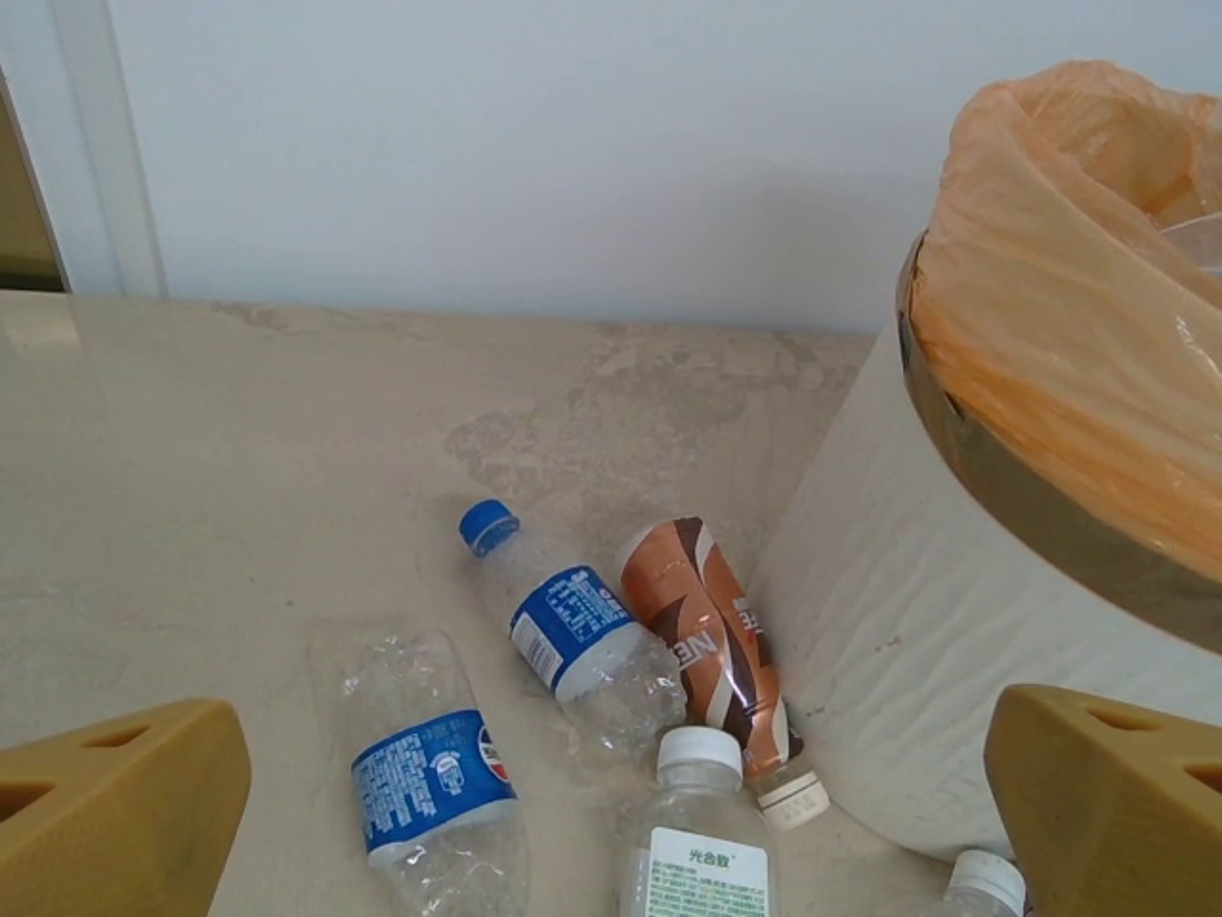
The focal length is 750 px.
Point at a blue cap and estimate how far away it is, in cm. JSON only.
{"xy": [489, 524], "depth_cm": 41.4}
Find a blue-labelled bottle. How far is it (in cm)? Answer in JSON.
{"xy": [608, 673], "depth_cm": 35.2}
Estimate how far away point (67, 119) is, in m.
0.460
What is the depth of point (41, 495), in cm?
40.1
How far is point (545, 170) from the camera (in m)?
0.554
